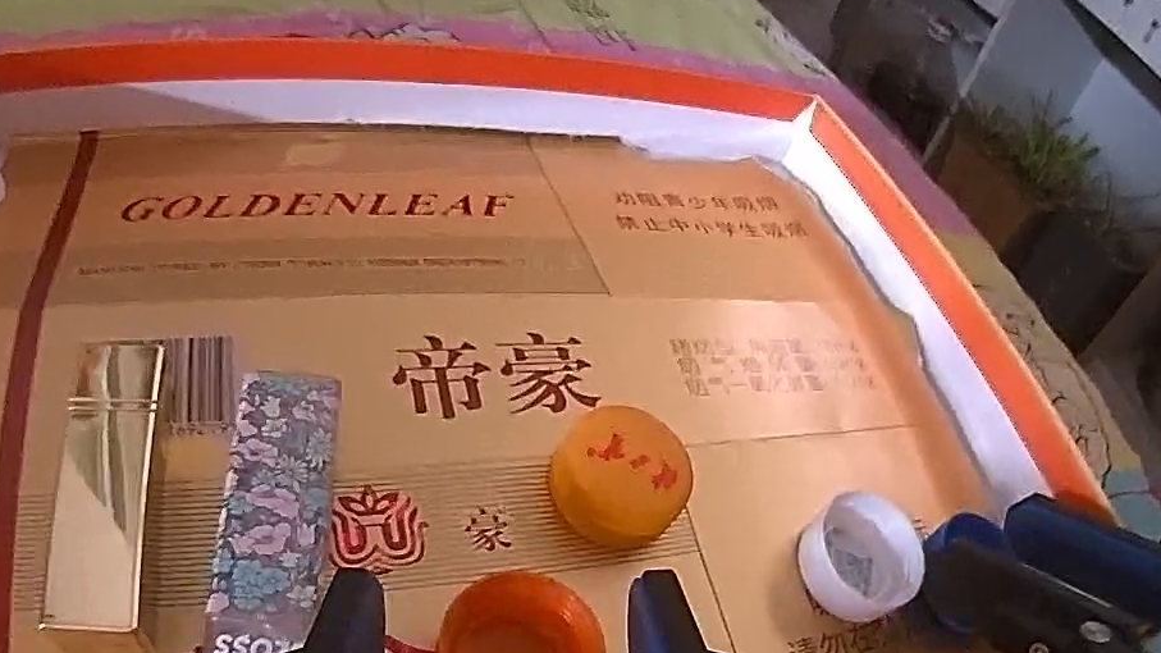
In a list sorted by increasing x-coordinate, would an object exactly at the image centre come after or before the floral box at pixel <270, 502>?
after
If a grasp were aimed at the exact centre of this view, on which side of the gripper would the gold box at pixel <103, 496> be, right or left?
left
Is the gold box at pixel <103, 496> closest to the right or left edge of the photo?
left
